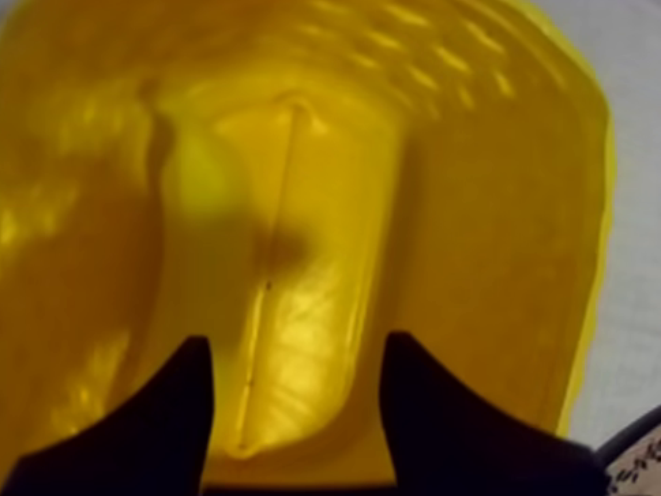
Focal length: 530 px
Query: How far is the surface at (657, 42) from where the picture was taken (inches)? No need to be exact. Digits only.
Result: 11
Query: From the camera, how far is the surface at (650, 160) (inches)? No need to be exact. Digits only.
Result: 11
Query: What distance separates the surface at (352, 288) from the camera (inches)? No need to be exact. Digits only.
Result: 10
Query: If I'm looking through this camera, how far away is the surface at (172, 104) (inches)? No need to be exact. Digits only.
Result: 8
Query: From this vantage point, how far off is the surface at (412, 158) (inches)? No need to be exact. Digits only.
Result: 9
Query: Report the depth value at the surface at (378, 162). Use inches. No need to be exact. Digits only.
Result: 9
